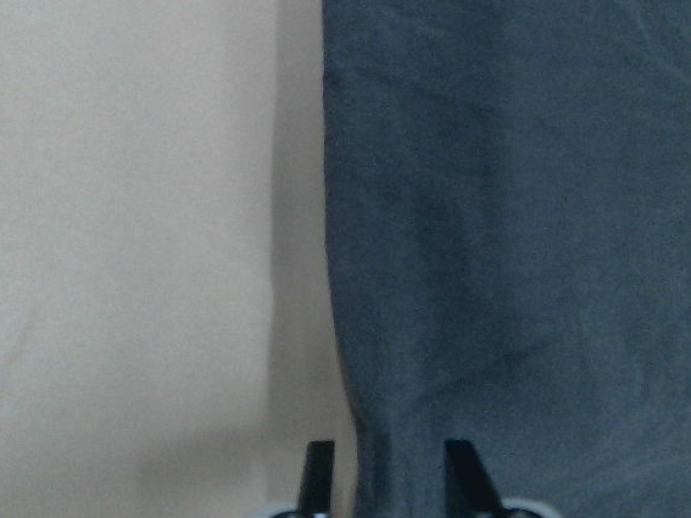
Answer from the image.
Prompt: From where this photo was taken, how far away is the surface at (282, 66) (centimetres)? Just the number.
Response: 17.8

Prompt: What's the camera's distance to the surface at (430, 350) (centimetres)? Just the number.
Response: 17.1

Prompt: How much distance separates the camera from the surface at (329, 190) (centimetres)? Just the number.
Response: 16.7

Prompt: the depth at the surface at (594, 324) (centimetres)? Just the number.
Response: 19.0

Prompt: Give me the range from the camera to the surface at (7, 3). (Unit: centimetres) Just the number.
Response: 15.4

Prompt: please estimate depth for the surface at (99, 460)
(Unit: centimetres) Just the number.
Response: 14.3

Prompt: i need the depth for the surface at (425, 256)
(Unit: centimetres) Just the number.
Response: 17.4

